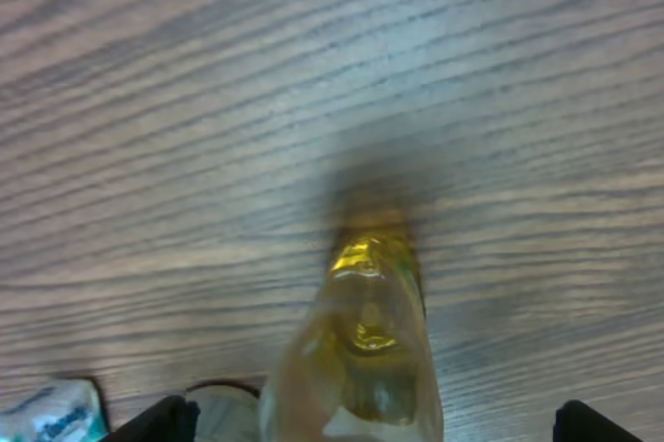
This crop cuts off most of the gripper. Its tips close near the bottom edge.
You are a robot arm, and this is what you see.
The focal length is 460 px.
Q1. how far till the fingertips are even with the teal packet @ [29, 439]
Report lengths in mm.
A1. ~72 mm.

Q2. Relative to the gripper, is the teal packet @ [29, 439] on the left? (Y/N)
A2. Y.

Q3. Using the camera on my hand, how far up or down is the teal packet @ [29, 439] from where I point, in mm?
A3. Down: 83 mm.

